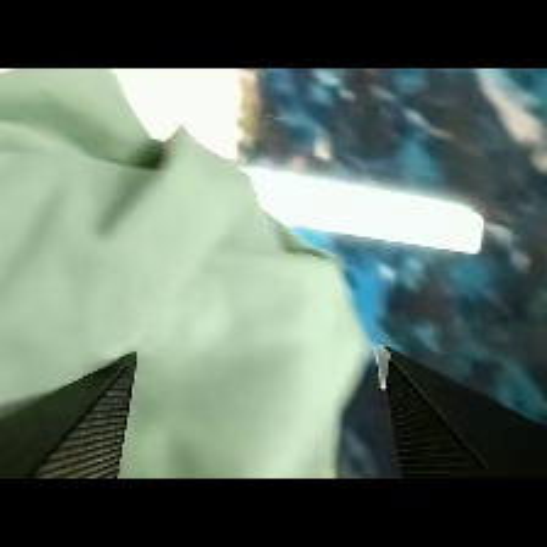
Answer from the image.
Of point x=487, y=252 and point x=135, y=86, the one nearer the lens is point x=135, y=86.
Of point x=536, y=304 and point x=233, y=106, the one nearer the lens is point x=233, y=106.
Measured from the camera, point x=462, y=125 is 0.280 m away.
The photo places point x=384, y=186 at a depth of 0.272 m.
